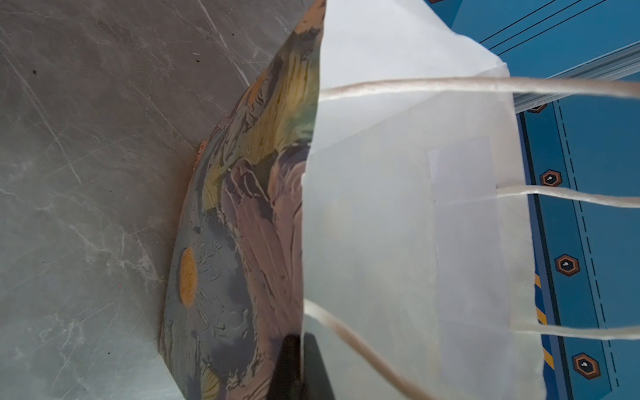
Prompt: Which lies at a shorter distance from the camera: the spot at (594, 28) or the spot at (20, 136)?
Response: Going with the spot at (20, 136).

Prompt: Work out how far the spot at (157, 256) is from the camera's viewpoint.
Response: 28.8 centimeters or so.

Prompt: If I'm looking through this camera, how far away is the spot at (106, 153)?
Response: Looks like 27.1 centimeters.

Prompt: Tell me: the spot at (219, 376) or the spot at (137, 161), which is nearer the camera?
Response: The spot at (219, 376) is closer to the camera.

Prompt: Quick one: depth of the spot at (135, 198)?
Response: 28.2 centimeters from the camera.

